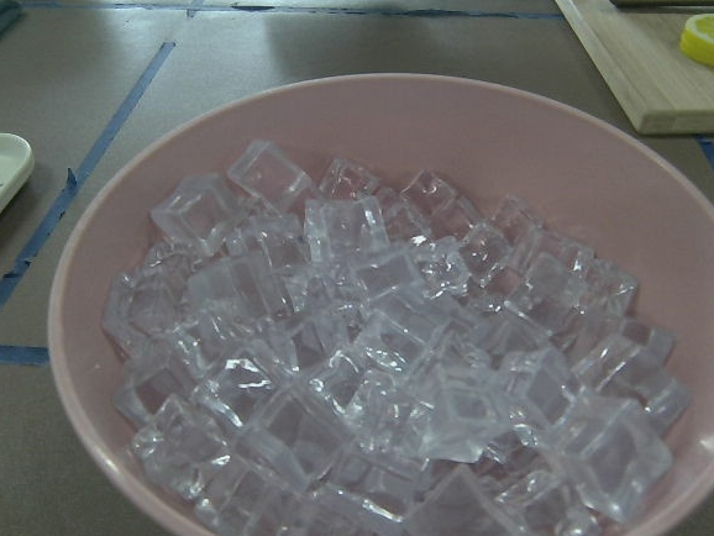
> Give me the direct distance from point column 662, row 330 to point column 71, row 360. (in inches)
That's roughly 7.1 inches.
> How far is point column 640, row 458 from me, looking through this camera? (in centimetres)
Roughly 14.7 centimetres.
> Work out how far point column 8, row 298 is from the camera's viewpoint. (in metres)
Point column 8, row 298 sits about 0.288 metres away.
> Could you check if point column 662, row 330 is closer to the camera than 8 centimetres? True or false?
false
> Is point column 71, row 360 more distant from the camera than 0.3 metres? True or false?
false
